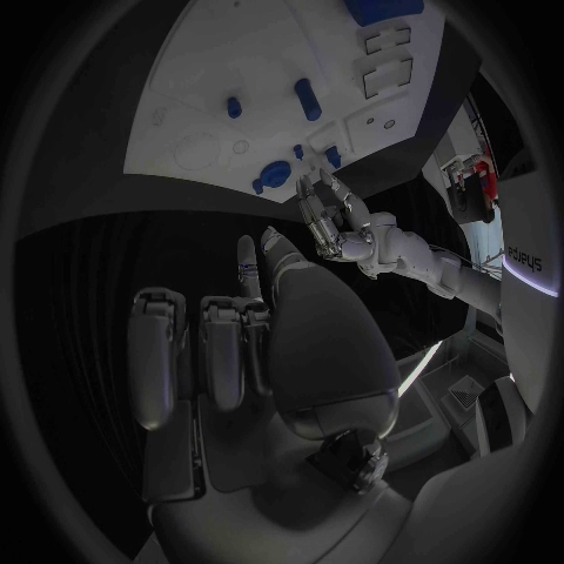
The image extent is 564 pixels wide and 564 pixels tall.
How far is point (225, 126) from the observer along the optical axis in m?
0.149

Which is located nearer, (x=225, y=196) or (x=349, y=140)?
(x=349, y=140)

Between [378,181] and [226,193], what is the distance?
1.774ft

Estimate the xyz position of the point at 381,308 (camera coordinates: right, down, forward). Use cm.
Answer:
(76.7, 16.0, 102.6)

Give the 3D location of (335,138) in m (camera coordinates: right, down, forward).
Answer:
(0.098, -0.197, 0.217)

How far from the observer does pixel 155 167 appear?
15.3 cm

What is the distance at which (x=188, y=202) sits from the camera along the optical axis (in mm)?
277

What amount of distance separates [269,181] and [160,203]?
21.3cm

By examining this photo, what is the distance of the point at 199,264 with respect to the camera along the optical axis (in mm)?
769

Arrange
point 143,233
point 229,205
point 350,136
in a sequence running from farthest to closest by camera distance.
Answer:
1. point 143,233
2. point 229,205
3. point 350,136

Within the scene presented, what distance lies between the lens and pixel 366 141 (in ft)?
0.775

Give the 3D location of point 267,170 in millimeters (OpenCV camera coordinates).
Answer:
(-19, -160, 258)

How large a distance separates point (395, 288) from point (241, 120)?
123.4cm

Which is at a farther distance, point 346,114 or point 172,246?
point 172,246

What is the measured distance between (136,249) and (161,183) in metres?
0.655

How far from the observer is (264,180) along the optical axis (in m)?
0.273

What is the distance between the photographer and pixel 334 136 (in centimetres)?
21.3

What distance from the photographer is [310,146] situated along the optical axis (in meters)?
0.229

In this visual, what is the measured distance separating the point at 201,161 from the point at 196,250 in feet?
2.179

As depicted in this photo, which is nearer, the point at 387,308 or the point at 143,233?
the point at 143,233

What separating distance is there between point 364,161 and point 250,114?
1.083 feet

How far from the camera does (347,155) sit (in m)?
0.279

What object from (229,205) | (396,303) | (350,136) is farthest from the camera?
(396,303)
